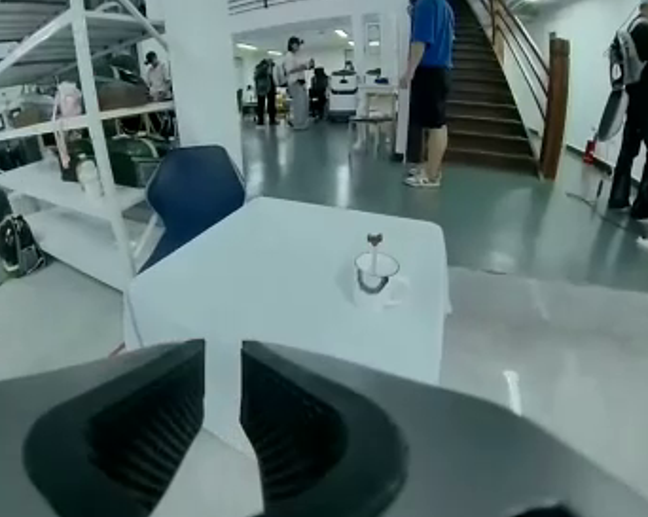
camera range to the cup at x=378, y=273 (centimeters): 53.1
measured distance the spot at pixel x=383, y=241 to the cup at x=378, y=273 (centimeters): 30.2
measured depth of the spot at pixel x=383, y=241 (centimeters): 81.6
farthest of the spot at pixel x=184, y=199 and the distant staircase at x=484, y=99: distant staircase at x=484, y=99
front-most of the spot at pixel x=122, y=93, the spot at pixel x=376, y=171: spot at pixel x=122, y=93
